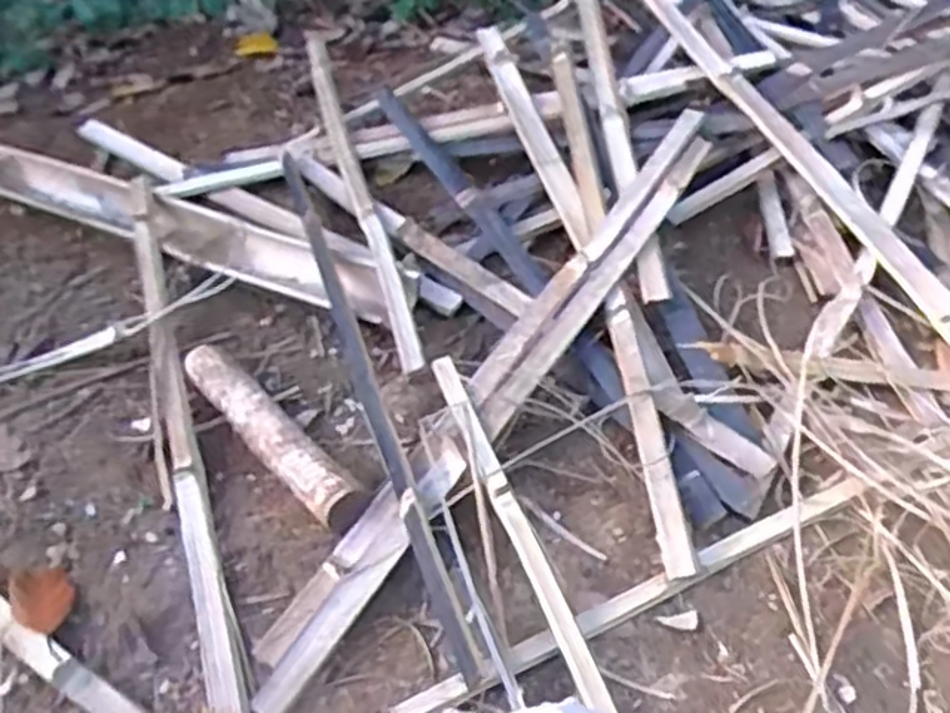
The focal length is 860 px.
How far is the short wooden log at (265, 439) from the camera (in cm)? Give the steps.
Endpoints: (187, 352), (356, 521)
True size ~ 27.7 cm
Size in the image = sqrt((356 - 187)**2 + (521 - 352)**2) = 239 px
Depth = focal length * true size / size in the image = 860 * 27.7 / 239 = 99.7 cm
